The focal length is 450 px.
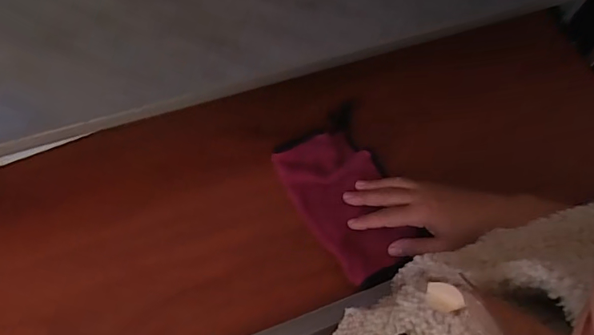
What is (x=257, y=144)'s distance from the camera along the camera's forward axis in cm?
52.8

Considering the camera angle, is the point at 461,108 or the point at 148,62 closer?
the point at 148,62

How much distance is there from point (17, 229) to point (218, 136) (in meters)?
0.239

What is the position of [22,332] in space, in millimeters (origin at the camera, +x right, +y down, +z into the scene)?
(-271, 163, 447)

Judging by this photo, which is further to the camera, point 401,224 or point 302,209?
point 302,209

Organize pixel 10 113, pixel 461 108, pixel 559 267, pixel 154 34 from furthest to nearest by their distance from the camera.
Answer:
pixel 461 108 → pixel 154 34 → pixel 10 113 → pixel 559 267

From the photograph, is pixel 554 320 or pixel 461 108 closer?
pixel 554 320

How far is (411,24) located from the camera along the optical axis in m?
0.486

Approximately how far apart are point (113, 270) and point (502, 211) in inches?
15.72

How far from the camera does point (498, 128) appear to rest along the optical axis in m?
0.735

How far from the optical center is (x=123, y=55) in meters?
0.447

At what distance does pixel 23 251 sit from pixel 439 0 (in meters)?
0.534

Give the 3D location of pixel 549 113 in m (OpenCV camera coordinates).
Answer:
(0.410, -0.088, 0.735)

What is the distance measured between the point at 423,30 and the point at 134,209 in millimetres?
373

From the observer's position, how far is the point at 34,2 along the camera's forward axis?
0.470 m

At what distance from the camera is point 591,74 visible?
2.361ft

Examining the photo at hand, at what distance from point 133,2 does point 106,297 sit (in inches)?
12.49

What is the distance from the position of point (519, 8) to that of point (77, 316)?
23.26 inches

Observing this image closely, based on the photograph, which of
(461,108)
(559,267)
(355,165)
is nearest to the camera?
(559,267)

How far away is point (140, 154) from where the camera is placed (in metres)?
0.510

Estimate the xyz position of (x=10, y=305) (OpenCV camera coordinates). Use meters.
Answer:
(-0.291, 0.140, 0.460)

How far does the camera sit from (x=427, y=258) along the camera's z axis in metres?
0.344

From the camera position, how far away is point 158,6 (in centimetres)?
49.8
